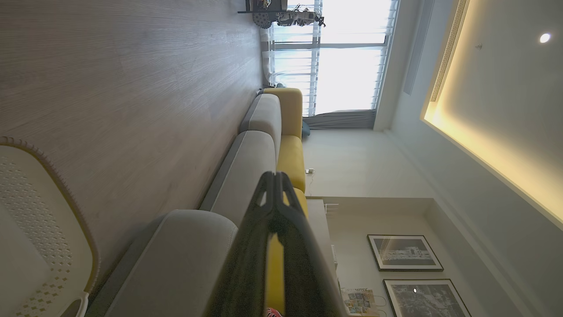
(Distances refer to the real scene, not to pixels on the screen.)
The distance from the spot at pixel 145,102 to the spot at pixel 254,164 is 2.5 feet.
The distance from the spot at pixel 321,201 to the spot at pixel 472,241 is 5.2 feet.
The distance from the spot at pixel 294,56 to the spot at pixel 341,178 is 7.4 feet.
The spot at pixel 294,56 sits 12.3 feet from the camera.
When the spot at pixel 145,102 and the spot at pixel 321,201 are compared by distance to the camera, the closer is the spot at pixel 145,102.
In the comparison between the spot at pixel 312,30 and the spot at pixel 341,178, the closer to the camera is the spot at pixel 341,178.
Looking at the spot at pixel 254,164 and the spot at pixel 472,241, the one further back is the spot at pixel 472,241.
